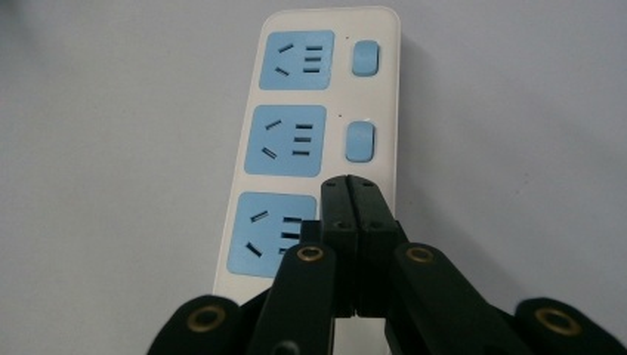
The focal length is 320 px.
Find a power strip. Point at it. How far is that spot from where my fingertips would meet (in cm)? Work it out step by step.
Where the fingertips would meet: pixel (338, 196), depth ≈ 11.2 cm
Power strip: pixel (318, 130), depth ≈ 14.0 cm
Ahead = object depth − fingertip depth = 14.0 − 11.2 = 2.8 cm
Right of the fingertips ≈ -0.6 cm
Down from the fingertips ≈ -2.7 cm
Total distance = √(ahead² + right² + down²) = √(2.8² + (-0.6)² + (-2.7)²) = 3.9 cm
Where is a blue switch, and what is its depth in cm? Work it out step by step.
Pixel: (360, 135)
Edge pixels: (346, 142), (373, 142)
Size in the image = 373 − 346 = 27 px
True size ≈ 1.1 cm
Depth = focal length × true size ÷ size in the image = 320 × 1.1 ÷ 27 = 13.0 cm
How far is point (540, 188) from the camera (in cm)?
14.5
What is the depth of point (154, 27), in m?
0.221
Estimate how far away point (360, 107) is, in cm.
14.1
